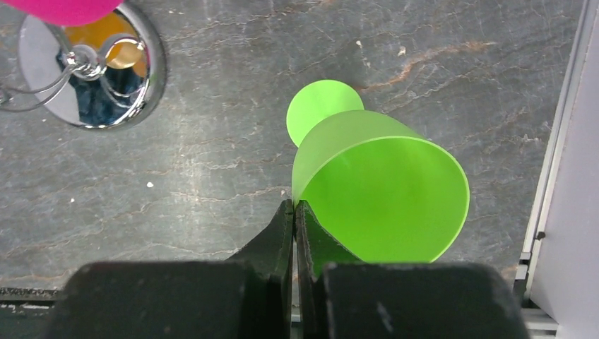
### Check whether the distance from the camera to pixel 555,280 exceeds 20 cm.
yes

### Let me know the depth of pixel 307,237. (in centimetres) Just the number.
9.5

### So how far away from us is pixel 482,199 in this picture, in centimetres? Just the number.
36.6

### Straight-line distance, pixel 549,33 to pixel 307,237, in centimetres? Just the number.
39.2

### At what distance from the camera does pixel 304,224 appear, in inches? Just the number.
4.2

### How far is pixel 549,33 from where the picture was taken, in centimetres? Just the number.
32.6

